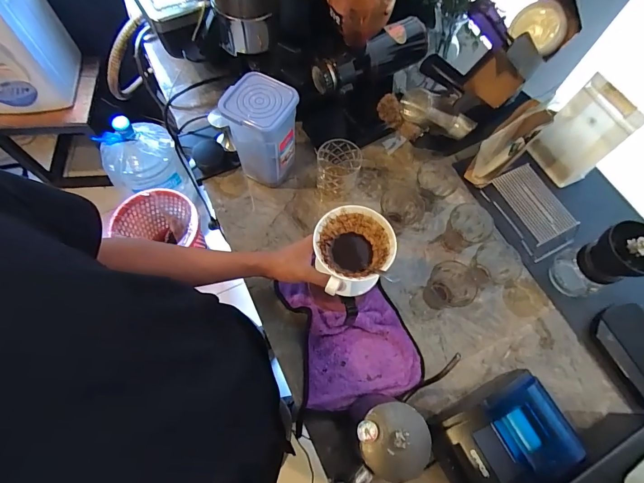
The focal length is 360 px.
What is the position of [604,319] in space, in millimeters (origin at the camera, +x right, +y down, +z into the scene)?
(512, 141, 650)

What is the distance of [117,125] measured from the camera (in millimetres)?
1266

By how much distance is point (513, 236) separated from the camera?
726 millimetres

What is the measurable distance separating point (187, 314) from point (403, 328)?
38.4 cm

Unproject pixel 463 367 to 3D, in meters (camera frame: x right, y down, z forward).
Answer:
(0.242, 0.215, 0.612)

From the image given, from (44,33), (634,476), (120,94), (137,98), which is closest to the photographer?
(634,476)

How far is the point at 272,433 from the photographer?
20.08 inches

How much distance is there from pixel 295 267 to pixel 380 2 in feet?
1.287

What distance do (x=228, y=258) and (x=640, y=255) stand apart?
0.623 metres

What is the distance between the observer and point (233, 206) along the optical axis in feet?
2.349

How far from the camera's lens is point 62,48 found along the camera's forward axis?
125.3 cm

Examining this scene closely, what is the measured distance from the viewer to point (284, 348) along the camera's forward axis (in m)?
0.606

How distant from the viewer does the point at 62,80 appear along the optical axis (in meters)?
1.259

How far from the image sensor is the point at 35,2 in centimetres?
115.1

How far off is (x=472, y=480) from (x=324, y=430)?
0.217m

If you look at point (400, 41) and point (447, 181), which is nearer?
point (400, 41)

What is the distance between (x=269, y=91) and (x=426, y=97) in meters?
0.277

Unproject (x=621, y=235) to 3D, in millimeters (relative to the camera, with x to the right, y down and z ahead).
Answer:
(466, -10, 558)

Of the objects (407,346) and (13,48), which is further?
(13,48)

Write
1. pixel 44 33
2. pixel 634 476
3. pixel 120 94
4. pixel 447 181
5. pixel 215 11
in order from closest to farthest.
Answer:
pixel 634 476 → pixel 215 11 → pixel 447 181 → pixel 120 94 → pixel 44 33

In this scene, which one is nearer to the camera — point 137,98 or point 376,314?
point 376,314

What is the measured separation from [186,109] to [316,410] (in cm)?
67.6

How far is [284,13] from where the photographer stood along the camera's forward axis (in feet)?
2.001
